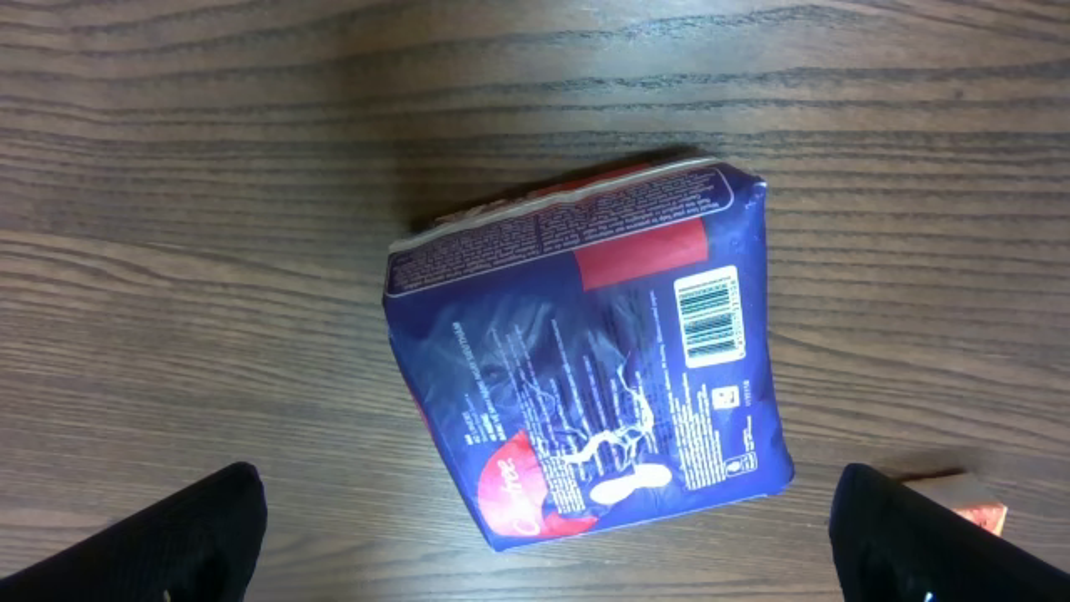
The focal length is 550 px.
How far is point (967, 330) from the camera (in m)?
0.23
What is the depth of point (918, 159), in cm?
19.9
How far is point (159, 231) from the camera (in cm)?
21.1
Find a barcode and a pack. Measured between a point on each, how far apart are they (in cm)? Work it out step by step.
Barcode: pixel (708, 291), depth: about 16.0 cm
Pack: pixel (574, 298), depth: about 16.0 cm
Offset in the image plane: about 3.9 cm
Depth offset = 16.0 - 16.0 = 0.0 cm
Straight-line distance = sqrt(offset in the image plane^2 + depth offset^2) = sqrt(3.9^2 + 0.0^2) = 3.9 cm
